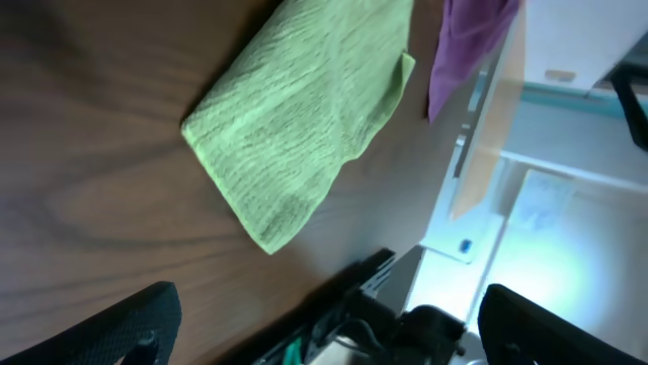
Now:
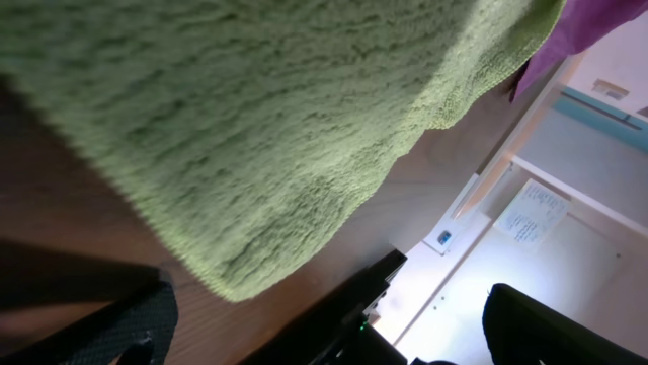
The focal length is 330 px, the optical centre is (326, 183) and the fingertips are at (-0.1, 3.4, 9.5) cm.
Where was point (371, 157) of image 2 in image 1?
[313, 182]
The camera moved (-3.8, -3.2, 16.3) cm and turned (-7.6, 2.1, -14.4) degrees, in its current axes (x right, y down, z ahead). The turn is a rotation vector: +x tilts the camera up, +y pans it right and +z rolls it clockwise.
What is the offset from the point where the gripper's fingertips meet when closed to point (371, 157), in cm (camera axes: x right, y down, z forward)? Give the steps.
In image 1: (313, 182)
Lens distortion: small
Corrected for the turn = (313, 182) rotated by (7.6, -2.1, 14.4) degrees = (307, 134)
Shift in x = 307 - 371 = -64 px
Pixels from centre = 307 - 326 = -19 px
Depth = (focal length * move right - pixels from centre * move ahead) / shift = (330 * (-3.8) - (-19) * 16.3) / (-64) = (-1254 - (-309.7)) / (-64) = -944.3 / (-64) = 14.8 cm
Right of the camera = (x - centre x) * depth / focal length = (371 - 326) * 14.8 / 330 = 2.0 cm
Down from the camera = (y - centre y) * depth / focal length = (157 - 183) * 14.8 / 330 = -1.2 cm
Offset = (right, down, depth) - fingertips = (2.0, -1.2, 14.8) - (-0.1, 3.4, 9.5) = (2.1, -4.6, 5.3) cm
If I closed now, would that point be between the fingertips? no
